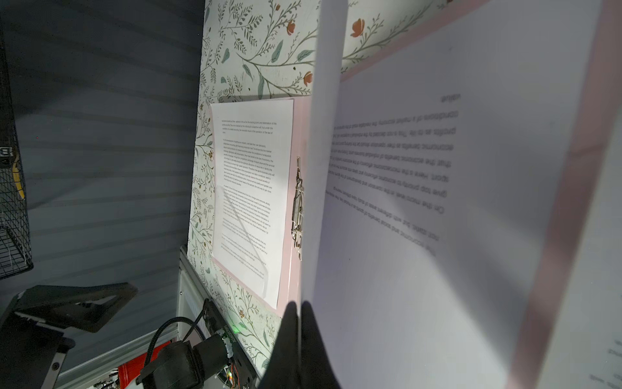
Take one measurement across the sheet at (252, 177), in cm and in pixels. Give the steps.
Real size ≈ 30.0 cm
Edges: (252, 101), (252, 290)
Size in pixels = 290 - 101 = 189 px
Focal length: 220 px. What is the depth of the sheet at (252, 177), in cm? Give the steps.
Depth = focal length · real size / size in pixels = 220 · 30.0 / 189 = 34.9 cm
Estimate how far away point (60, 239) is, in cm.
46.3
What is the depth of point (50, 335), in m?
0.196
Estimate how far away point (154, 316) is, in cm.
68.5
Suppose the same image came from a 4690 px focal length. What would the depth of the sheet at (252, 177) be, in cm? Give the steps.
Depth = focal length · real size / size in pixels = 4690 · 30.0 / 189 = 744.4 cm
